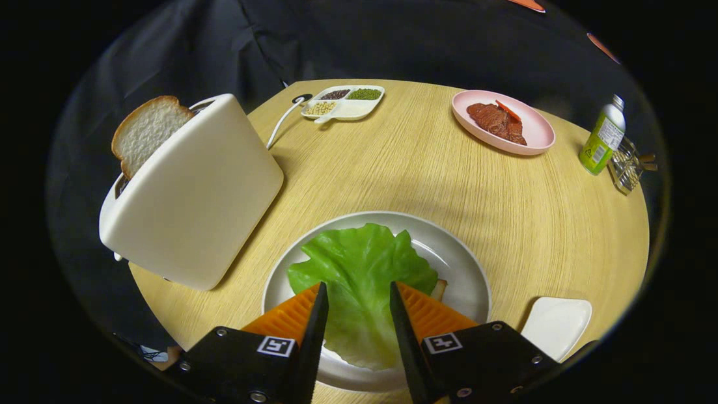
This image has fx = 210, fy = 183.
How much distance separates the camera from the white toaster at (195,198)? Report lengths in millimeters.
152 millimeters

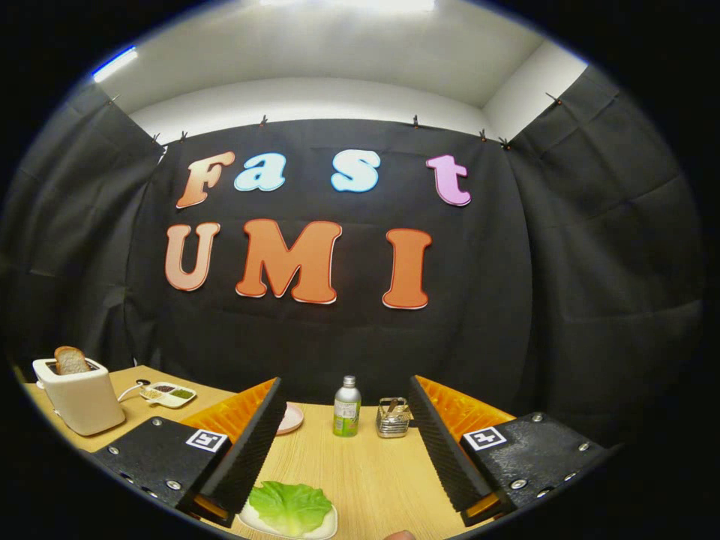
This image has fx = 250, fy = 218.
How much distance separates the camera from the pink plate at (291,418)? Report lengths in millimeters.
504 millimeters

